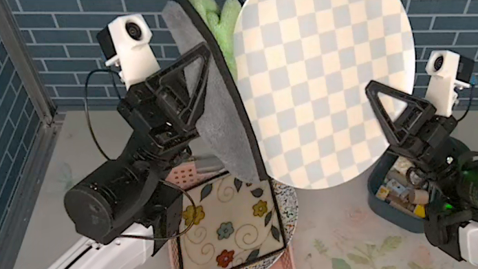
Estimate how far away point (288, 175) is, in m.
0.553
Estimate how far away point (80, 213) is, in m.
0.496
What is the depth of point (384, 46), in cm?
58.7
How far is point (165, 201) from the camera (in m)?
0.574
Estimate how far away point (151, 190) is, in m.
0.496
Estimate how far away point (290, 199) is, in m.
0.951
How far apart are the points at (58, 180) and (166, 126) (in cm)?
70.1
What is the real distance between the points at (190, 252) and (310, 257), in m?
0.231
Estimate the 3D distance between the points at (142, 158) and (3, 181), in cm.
71.6
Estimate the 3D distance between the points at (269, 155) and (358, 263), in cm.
51.4
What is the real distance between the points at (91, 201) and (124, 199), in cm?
3.3
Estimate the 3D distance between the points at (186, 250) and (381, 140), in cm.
50.3
